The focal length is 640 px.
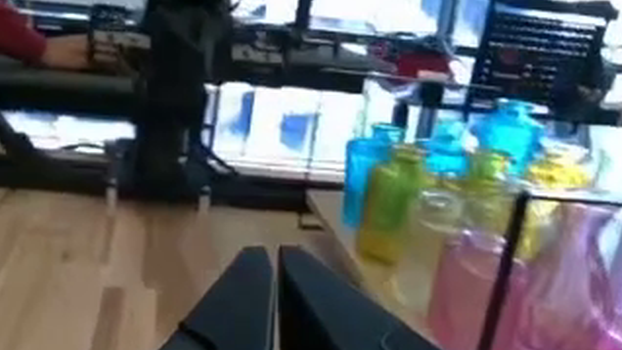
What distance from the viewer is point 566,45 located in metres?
2.497

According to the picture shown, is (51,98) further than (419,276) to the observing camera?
Yes

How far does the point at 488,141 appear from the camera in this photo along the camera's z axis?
64.5 cm

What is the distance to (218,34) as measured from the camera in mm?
548

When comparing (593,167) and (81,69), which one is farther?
(81,69)

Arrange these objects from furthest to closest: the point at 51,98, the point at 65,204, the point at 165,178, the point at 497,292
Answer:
1. the point at 51,98
2. the point at 165,178
3. the point at 65,204
4. the point at 497,292

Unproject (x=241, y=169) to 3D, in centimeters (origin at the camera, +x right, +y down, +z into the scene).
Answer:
(-9.3, -0.8, 83.0)

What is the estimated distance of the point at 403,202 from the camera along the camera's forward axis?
1.759 ft

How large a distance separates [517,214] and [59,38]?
942 millimetres

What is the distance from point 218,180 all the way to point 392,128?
10.13 inches

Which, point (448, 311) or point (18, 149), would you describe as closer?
point (448, 311)

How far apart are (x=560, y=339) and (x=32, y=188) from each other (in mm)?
559

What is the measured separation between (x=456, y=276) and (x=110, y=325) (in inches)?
9.84

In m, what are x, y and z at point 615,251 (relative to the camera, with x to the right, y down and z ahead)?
(0.184, 0.047, 0.422)

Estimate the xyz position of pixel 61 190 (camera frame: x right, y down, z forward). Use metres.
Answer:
(-0.292, 0.018, 0.708)

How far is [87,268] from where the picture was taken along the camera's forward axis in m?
0.540

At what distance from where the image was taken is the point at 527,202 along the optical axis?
0.310 m

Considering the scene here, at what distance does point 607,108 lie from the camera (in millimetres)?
2663

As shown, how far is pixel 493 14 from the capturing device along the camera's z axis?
7.992ft

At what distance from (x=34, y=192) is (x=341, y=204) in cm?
34.7

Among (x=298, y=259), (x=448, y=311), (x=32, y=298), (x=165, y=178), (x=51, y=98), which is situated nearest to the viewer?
(x=298, y=259)

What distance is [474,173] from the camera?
1.819ft

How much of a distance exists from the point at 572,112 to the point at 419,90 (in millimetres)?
572
